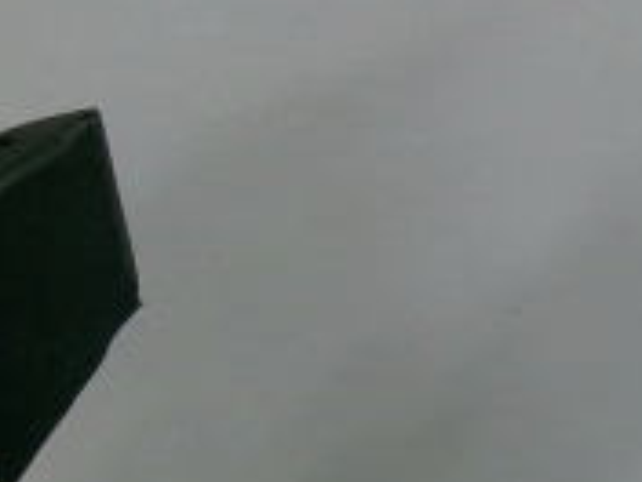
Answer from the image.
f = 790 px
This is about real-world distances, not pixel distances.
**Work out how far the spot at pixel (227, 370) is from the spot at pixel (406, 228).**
4.8 cm.

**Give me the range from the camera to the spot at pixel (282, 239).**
17.9 cm.

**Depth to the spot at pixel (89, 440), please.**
16.7 cm.

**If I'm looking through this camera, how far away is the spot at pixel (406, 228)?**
17.5 cm.

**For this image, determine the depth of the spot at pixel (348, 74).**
19.5 cm.

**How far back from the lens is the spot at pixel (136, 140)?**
19.6 cm.

